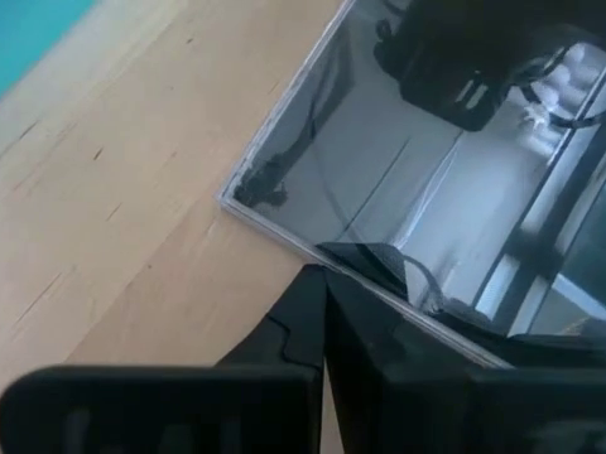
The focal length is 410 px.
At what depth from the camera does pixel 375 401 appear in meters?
0.063

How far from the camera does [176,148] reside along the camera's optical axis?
0.366 feet

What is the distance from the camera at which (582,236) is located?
4.39 inches

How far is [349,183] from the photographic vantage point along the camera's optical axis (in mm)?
114

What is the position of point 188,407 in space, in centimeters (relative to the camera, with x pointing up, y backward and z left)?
(-1.5, -3.4, 1.0)

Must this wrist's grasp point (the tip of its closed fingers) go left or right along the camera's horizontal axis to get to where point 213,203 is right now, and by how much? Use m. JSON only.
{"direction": "left", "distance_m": 0.028}

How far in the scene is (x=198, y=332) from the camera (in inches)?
3.93

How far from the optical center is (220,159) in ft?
0.364

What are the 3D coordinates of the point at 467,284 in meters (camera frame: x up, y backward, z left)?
(-0.015, -0.108, -0.042)

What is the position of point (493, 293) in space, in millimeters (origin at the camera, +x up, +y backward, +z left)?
(-17, -108, -49)

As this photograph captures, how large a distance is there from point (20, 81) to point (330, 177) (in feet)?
0.315

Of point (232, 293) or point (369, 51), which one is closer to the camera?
point (232, 293)

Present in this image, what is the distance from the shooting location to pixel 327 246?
0.108m

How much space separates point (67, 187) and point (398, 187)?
91 mm

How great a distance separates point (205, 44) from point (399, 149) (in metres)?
0.065

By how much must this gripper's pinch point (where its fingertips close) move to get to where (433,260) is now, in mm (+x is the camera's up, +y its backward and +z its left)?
(9, 0, -30)

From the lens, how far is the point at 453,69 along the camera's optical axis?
12.2 centimetres

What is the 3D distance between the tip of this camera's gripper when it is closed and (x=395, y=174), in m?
0.039

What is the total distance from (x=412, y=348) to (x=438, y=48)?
3.75 inches

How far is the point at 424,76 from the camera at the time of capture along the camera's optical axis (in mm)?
122

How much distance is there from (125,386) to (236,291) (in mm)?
69

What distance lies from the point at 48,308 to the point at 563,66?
0.156 metres

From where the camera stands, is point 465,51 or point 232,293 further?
point 465,51
